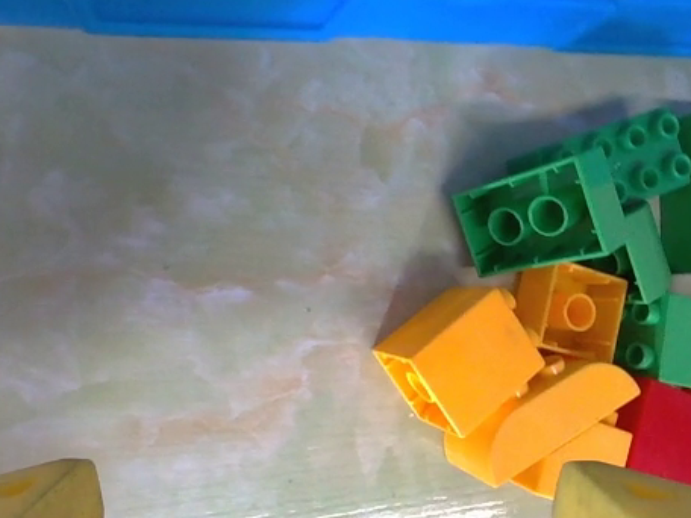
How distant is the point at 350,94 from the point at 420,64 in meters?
0.031

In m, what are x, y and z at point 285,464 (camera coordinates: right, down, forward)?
(-0.020, 0.069, 0.199)

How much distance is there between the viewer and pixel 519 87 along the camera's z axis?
236mm

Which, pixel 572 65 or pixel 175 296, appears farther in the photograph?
pixel 572 65

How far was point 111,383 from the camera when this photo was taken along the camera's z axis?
18.3cm

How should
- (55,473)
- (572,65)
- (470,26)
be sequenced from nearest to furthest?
1. (55,473)
2. (470,26)
3. (572,65)

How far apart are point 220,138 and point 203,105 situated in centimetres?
1.2

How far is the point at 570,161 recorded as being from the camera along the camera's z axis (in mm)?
181

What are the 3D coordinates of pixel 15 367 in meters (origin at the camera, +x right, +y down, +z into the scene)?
(-0.100, 0.033, 0.175)

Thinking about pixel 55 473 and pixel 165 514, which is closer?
pixel 55 473

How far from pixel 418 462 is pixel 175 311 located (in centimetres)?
10.2

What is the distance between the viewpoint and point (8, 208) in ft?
0.579

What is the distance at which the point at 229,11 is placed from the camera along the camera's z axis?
177 millimetres

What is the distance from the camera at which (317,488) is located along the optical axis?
20.2 centimetres

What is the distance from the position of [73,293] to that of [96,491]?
0.103 m

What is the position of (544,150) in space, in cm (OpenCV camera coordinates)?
(7.2, -3.9, 21.8)

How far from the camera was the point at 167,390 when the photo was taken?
18.8 cm

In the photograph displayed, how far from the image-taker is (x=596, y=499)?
82 mm

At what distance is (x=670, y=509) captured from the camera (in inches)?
2.93

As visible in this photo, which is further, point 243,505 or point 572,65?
point 572,65

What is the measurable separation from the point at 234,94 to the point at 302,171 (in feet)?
0.113

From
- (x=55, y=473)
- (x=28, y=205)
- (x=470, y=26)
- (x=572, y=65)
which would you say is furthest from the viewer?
(x=572, y=65)

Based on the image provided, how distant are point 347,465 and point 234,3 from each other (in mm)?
154
